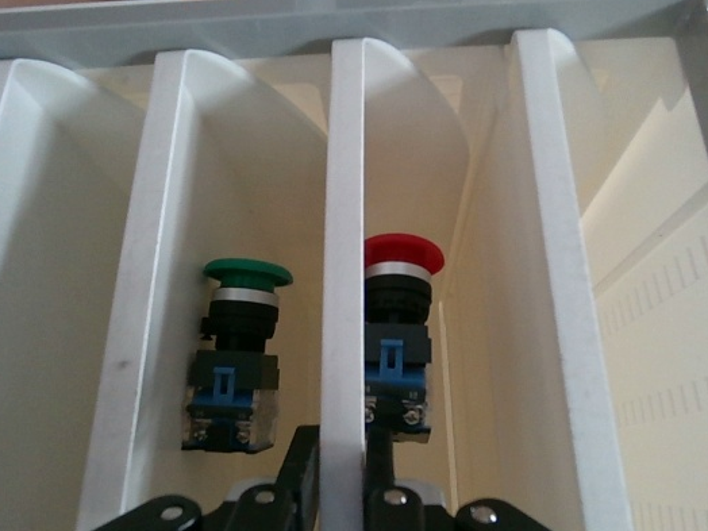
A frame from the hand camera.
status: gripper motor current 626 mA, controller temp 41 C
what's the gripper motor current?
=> 626 mA
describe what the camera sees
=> Two mushroom-head push buttons, one green and one red, sit in separate slots of a white divided bin, with black gripper fingers at the bottom edge.
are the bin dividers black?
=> No, they're white.
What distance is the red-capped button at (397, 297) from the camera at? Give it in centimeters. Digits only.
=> 20.6
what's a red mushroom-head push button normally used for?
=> It's normally pressed to stop a machine, often in an emergency.
